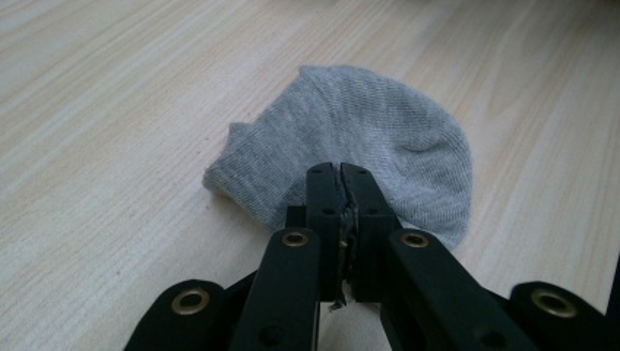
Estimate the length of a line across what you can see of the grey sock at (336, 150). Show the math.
Real size ≈ 8.1 cm
Endpoints: (227, 139), (471, 165)
Apparent size = sqrt((471 - 227)^2 + (165 - 139)^2) = 245 px
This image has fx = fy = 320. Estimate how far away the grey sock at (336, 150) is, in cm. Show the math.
Distance from the camera = focal length * real size / apparent size = 320 * 8.1 / 245 = 10.6 cm
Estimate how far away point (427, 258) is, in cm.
6.5
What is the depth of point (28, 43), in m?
0.137
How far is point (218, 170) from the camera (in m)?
0.090
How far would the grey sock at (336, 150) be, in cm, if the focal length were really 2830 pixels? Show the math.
Distance from the camera = focal length * real size / apparent size = 2830 * 8.1 / 245 = 93.6 cm
